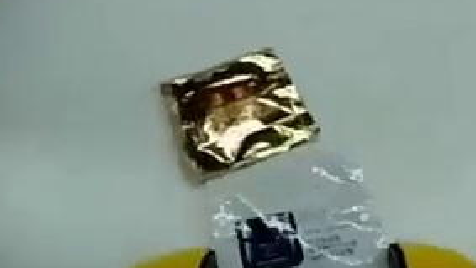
Input: How much jaw opening does the gold packet require (meters)? A rough figure will do. Leave out the unit.
Output: 0.06
Input: What's the z-distance of the gold packet from the camera (meters)? A rough figure will do. Leave out the unit.
Output: 0.17
